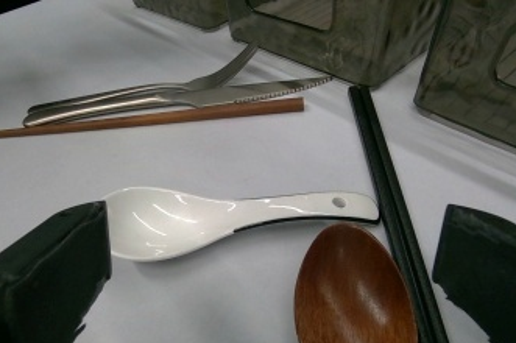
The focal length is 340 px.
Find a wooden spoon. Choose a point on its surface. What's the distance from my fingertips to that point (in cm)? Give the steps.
Where the fingertips would meet: at (263, 207), depth ~ 11.2 cm
Wooden spoon: at (357, 337), depth ~ 12.0 cm
Forward = object depth - fingertip depth = 12.0 - 11.2 = 0.8 cm
Right of the fingertips ~ 3.4 cm
Down from the fingertips ~ 4.7 cm
Distance = sqrt(forward**2 + right**2 + down**2) = sqrt(0.8**2 + 3.4**2 + 4.7**2) = 5.9 cm
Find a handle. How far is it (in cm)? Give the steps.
Position in the image: (323, 206)
Opposite edges: (234, 214), (375, 206)
Size in the image = sqrt((375 - 234)**2 + (214 - 206)**2) = 141 px
Actual size ~ 6.6 cm
Depth = focal length * actual size / size in the image = 340 * 6.6 / 141 = 15.9 cm
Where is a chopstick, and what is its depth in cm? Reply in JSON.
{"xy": [421, 297], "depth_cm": 13.0}
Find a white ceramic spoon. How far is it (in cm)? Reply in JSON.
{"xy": [167, 222], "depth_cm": 16.1}
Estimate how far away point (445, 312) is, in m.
0.127
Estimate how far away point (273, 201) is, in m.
0.157
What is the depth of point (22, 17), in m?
0.445
